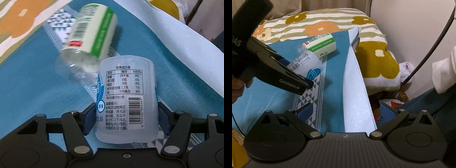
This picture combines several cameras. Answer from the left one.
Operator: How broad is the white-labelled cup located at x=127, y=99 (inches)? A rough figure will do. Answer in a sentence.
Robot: The estimated width of the white-labelled cup located at x=127, y=99 is 2 in.
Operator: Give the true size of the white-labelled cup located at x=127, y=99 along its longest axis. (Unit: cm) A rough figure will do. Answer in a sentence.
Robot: The object referred to as the white-labelled cup located at x=127, y=99 is roughly 7 cm long.
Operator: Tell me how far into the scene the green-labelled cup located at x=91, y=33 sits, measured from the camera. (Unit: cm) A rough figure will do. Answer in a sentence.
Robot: Along the camera's viewing axis, the green-labelled cup located at x=91, y=33 is 17 cm out.
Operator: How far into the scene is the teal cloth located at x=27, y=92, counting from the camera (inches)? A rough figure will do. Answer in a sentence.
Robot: Seen from the camera, the teal cloth located at x=27, y=92 lies at a depth of 8 in.
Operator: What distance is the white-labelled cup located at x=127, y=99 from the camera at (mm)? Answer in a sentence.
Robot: The distance between the lens and the white-labelled cup located at x=127, y=99 is 119 mm.
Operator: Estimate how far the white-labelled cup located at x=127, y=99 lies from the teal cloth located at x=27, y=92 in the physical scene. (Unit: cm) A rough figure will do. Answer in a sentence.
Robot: The straight-line distance between the teal cloth located at x=27, y=92 and the white-labelled cup located at x=127, y=99 is 18 cm.
